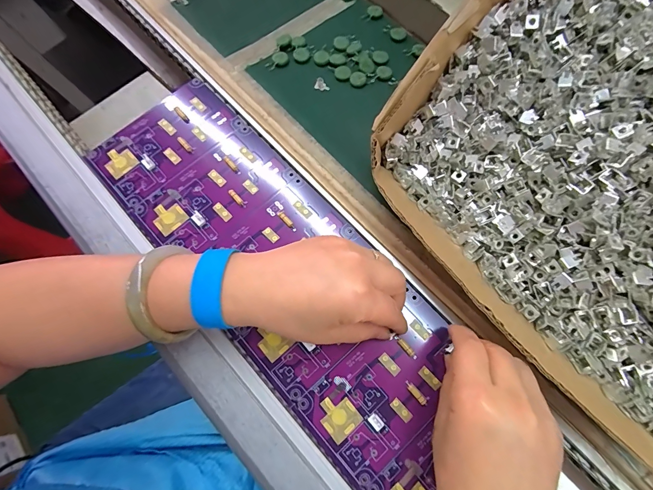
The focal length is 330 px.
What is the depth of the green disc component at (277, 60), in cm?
34.1
